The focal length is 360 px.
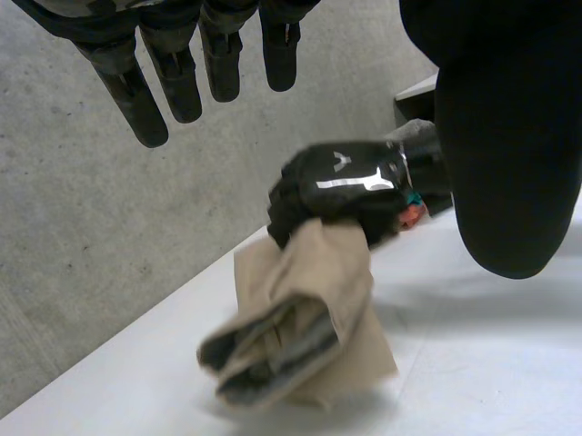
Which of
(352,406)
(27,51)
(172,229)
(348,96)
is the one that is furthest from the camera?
(348,96)

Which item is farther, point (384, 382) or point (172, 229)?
point (172, 229)

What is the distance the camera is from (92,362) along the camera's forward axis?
58.7 centimetres

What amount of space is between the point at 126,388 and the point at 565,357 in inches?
19.83

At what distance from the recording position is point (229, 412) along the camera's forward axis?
14.69 inches

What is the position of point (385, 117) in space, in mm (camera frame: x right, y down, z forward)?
(419, -466, 1602)

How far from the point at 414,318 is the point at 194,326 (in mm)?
347

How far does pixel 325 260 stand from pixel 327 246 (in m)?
0.014

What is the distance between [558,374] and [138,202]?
69.3cm

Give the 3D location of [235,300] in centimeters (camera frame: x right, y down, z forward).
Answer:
(-9.8, 13.6, 61.4)

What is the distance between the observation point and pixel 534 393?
0.285 metres

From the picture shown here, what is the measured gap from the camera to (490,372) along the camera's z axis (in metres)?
0.316

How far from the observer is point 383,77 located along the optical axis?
5.288 ft

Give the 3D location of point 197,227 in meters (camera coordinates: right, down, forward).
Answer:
(-0.215, 0.015, 0.816)

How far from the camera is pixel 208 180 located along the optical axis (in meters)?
0.846

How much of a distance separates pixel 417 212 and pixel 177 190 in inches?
19.65

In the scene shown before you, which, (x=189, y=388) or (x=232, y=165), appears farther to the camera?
(x=232, y=165)

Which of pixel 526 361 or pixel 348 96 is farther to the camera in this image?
pixel 348 96

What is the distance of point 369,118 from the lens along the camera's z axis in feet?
4.893

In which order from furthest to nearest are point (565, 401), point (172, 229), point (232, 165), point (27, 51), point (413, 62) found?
point (413, 62), point (232, 165), point (172, 229), point (27, 51), point (565, 401)

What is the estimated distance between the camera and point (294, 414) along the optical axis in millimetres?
345

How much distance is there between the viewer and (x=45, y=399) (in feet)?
1.749

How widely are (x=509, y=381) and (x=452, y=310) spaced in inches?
4.34
